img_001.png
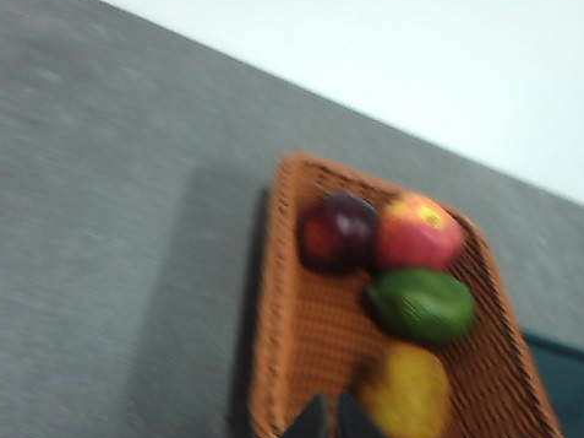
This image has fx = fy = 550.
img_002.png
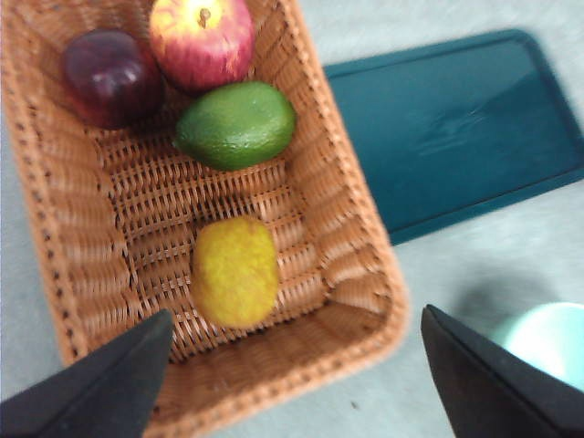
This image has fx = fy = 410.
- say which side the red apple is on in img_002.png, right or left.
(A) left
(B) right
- (A) left
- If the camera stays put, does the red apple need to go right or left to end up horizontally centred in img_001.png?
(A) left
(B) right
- (A) left
